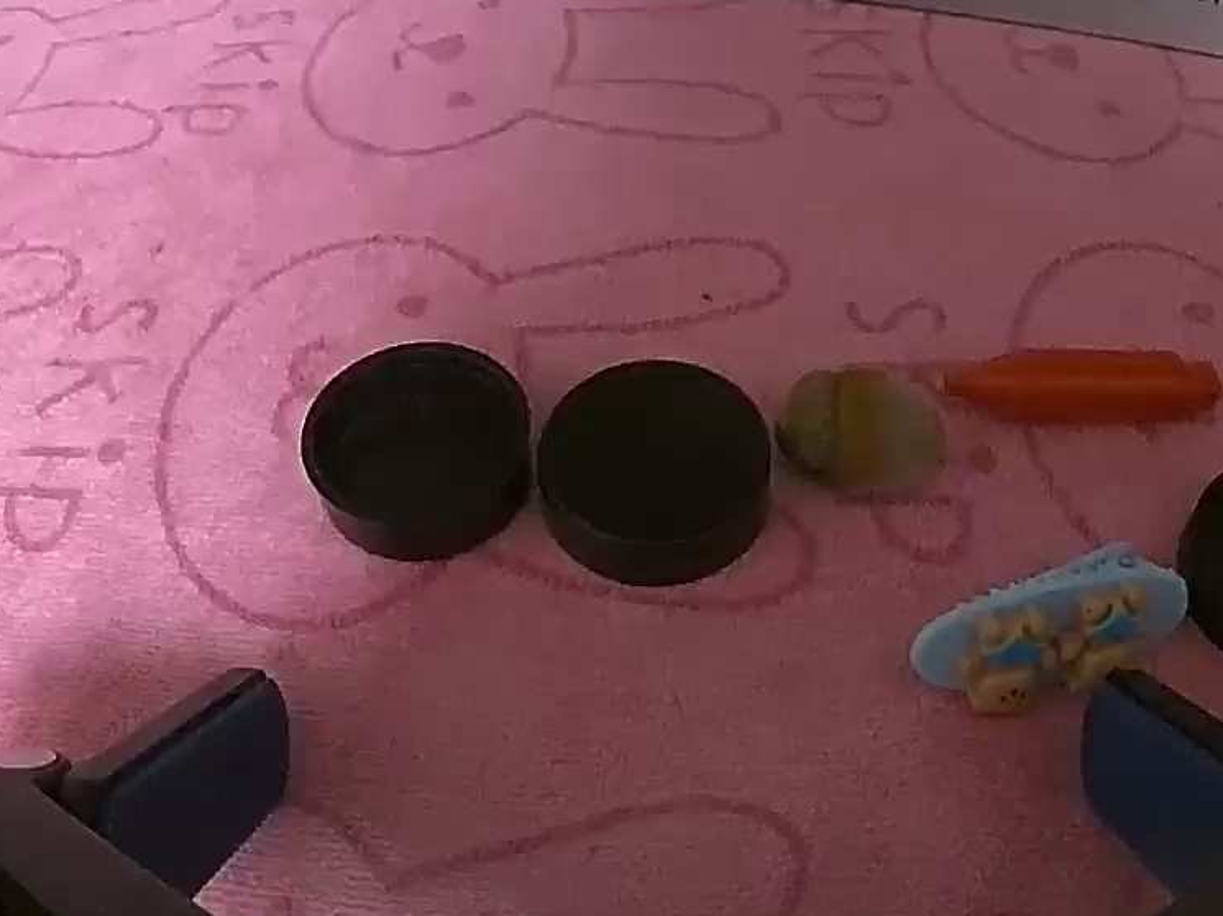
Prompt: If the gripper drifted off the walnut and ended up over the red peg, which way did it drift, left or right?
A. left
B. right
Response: B. right

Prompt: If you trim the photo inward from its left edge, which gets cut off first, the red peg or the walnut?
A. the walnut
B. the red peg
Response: A. the walnut

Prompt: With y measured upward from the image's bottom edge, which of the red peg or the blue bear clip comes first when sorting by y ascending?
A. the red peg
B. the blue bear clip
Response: B. the blue bear clip

